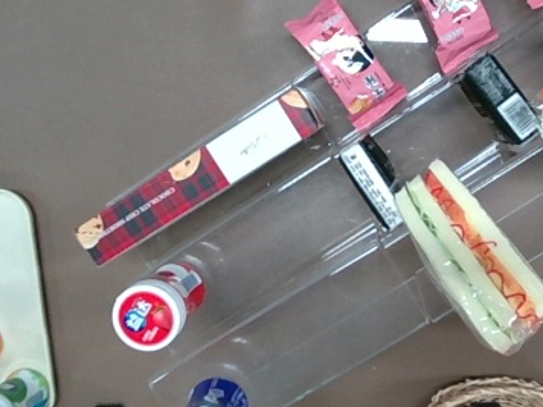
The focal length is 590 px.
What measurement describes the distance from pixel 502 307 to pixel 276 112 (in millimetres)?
252

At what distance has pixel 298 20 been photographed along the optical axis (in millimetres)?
547

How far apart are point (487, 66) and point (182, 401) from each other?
0.48m

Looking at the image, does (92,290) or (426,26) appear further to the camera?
(92,290)

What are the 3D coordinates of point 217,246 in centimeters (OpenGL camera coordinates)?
(-5.6, -4.5, -63.5)

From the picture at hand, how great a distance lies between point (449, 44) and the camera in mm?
512

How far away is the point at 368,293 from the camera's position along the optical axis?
613 millimetres

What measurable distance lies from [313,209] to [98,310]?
26.3 centimetres

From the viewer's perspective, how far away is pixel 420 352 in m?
0.61

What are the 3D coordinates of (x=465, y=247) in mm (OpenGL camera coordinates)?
(132, -30, -388)

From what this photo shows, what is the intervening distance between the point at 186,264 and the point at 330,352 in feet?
0.61

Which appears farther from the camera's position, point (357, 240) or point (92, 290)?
point (92, 290)

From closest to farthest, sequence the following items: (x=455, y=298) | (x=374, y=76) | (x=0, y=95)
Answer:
(x=455, y=298)
(x=374, y=76)
(x=0, y=95)

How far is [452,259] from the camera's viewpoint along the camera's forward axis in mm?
391

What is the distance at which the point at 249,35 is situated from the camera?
0.60 metres

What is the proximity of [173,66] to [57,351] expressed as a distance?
341mm

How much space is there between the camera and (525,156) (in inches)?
22.19

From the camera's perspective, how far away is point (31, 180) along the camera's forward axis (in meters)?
0.66

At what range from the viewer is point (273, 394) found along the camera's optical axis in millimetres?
645

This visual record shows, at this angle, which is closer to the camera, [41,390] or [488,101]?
[488,101]

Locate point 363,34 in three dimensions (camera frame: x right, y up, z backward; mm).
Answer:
(93, 169, -582)

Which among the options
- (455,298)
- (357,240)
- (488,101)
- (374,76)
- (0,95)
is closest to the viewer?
(455,298)

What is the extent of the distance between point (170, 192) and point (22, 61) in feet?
0.81
